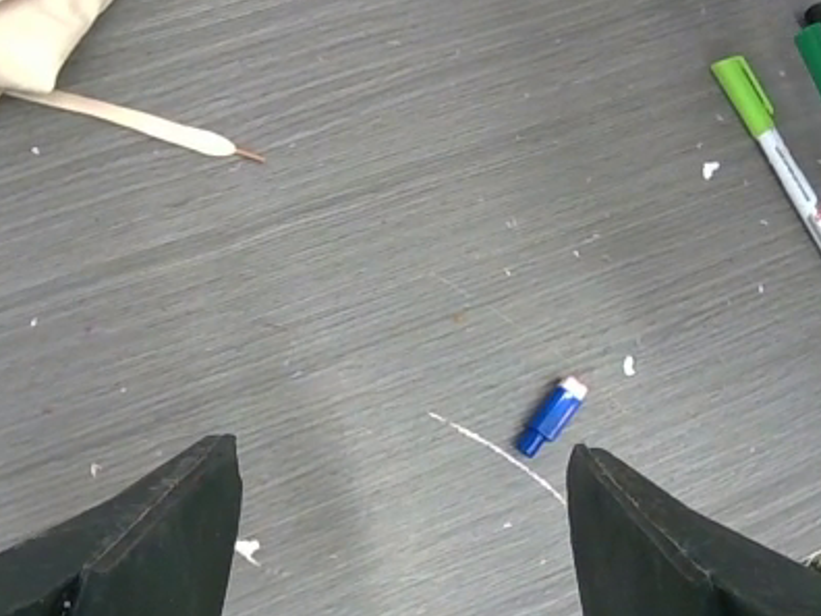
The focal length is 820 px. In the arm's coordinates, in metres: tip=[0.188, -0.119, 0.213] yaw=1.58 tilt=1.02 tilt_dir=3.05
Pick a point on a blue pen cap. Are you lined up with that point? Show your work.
Blue pen cap: at (567, 399)
Where the gripper would land if it went straight down: (322, 463)
Error right in the image ≈ 0.104 m
Error up in the image ≈ 0.029 m
Image right, in the arm's axes = (cos(yaw), sin(yaw)) = (cos(1.58), sin(1.58)) = (-0.009, 1.000)
Image up, in the arm's axes = (-sin(yaw), cos(yaw)) = (-1.000, -0.009)
Move = error right · image right + error up · image up = 0.104 · (-0.009, 1.000) + 0.029 · (-1.000, -0.009) = (-0.030, 0.104) m
Goal = tip + move = (0.188, -0.119) + (-0.030, 0.104) = (0.158, -0.015) m
Distance to move = √((-0.030)² + 0.104²) = 0.108 m
Lined up (within 0.02 m)? 0.108 ≥ 0.02, so no
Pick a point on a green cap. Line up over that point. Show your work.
Green cap: at (741, 88)
Where the gripper would land if it went straight down: (322, 463)
Error right in the image ≈ 0.196 m
Error up in the image ≈ 0.182 m
Image right, in the arm's axes = (cos(yaw), sin(yaw)) = (cos(1.58), sin(1.58)) = (-0.009, 1.000)
Image up, in the arm's axes = (-sin(yaw), cos(yaw)) = (-1.000, -0.009)
Move = error right · image right + error up · image up = 0.196 · (-0.009, 1.000) + 0.182 · (-1.000, -0.009) = (-0.184, 0.194) m
Goal = tip + move = (0.188, -0.119) + (-0.184, 0.194) = (0.004, 0.075) m
Distance to move = √((-0.184)² + 0.194²) = 0.267 m
Lined up before moving (within 0.02 m)? 0.267 ≥ 0.02, so no
